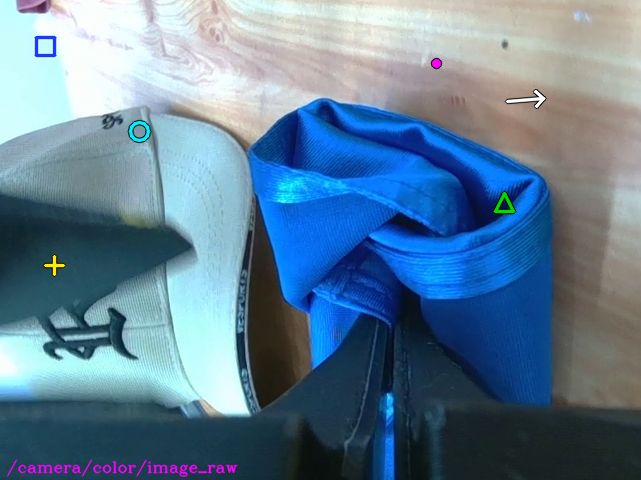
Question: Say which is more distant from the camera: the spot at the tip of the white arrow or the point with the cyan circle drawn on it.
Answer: Between the spot at the tip of the white arrow and the point with the cyan circle drawn on it, the more distant from the lens is the point with the cyan circle drawn on it.

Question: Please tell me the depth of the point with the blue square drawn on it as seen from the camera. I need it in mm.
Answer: From the viewpoint of this photo, the point with the blue square drawn on it is 602 mm away.

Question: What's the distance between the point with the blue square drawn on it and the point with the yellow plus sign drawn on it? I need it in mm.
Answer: The distance separating the point with the blue square drawn on it and the point with the yellow plus sign drawn on it is roughly 544 mm.

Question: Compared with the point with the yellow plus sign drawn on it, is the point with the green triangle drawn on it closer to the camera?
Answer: Yes

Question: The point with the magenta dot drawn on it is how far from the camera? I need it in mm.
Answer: Measured from the camera, the point with the magenta dot drawn on it is 128 mm away.

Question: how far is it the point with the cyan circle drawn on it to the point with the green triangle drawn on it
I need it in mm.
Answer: Taking depth into account, the point with the cyan circle drawn on it and the point with the green triangle drawn on it are 235 mm apart.

